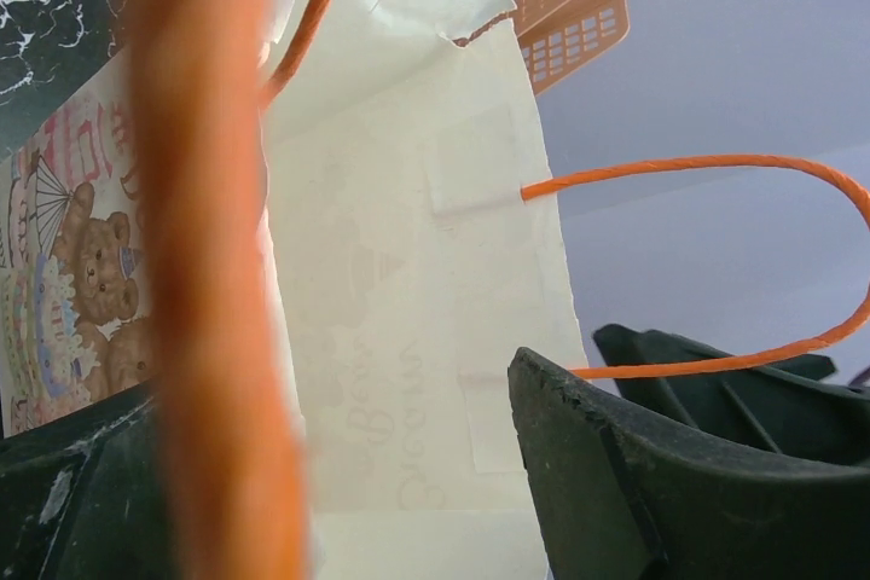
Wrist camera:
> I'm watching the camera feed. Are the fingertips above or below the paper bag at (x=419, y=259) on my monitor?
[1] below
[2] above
[1] below
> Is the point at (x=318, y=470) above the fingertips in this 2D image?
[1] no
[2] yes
[1] no
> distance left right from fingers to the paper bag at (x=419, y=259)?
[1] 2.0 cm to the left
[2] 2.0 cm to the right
[2] 2.0 cm to the right
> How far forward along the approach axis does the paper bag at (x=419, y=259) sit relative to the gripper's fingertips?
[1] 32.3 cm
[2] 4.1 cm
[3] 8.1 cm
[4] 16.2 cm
[3] 8.1 cm
